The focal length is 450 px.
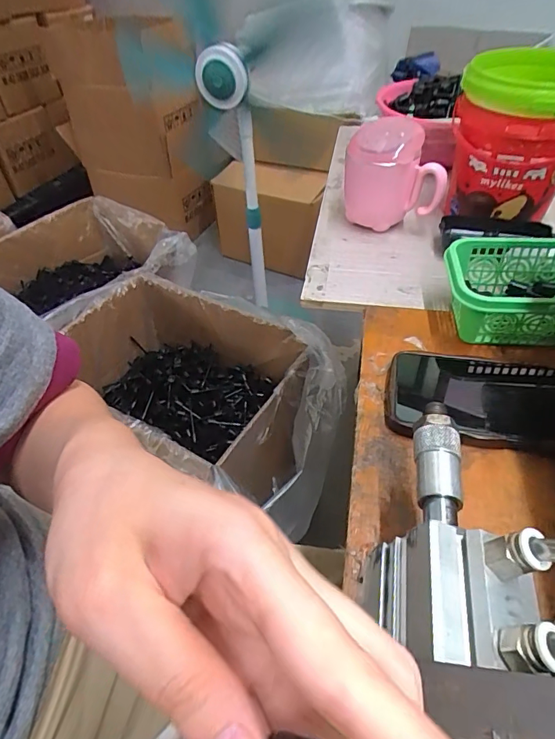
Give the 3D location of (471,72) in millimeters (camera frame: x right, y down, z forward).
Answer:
(188, -288, 435)

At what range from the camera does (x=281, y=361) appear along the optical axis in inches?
34.97

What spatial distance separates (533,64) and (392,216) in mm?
205

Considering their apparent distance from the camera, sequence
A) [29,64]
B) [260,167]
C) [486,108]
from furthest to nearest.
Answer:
[29,64]
[260,167]
[486,108]

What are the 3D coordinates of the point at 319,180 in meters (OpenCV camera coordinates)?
(0.133, -0.600, 1.421)

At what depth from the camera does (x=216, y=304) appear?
88.3 centimetres

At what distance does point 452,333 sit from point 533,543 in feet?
0.844

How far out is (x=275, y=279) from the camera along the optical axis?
1699mm

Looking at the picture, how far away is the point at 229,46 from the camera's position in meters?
0.856

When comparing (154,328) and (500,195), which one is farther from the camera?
(154,328)

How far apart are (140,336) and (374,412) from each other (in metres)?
0.765

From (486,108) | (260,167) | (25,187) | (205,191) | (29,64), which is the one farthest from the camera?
(25,187)

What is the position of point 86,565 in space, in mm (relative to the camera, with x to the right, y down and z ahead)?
(-49, 51, 116)

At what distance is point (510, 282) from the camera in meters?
0.412

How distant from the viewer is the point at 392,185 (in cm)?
46.7

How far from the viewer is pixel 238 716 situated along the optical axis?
0.110 metres

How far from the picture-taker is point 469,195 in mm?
479

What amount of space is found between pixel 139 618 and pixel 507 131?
1.583ft

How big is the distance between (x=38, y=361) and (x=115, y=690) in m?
0.262

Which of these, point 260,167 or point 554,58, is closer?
point 554,58

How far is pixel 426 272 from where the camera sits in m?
0.466

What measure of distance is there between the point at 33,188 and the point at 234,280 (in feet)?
3.925

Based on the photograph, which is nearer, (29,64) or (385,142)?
(385,142)
